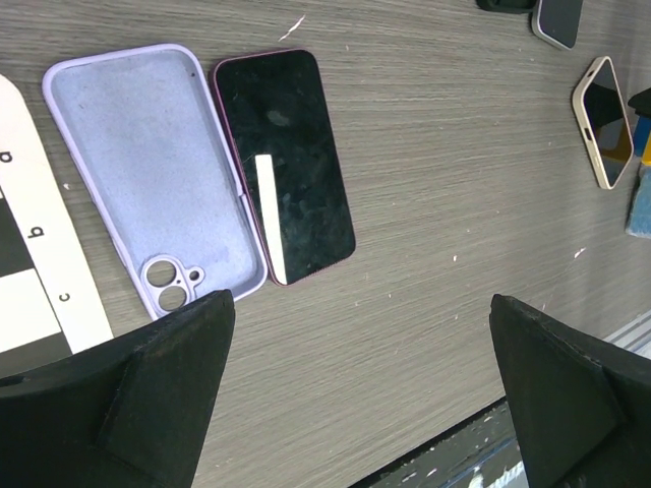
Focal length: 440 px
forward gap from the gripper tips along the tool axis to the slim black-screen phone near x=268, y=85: 0.165 metres.
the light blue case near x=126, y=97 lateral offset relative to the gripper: 0.123 metres to the left.
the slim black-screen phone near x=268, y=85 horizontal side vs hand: Left.
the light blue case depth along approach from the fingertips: 0.125 metres.
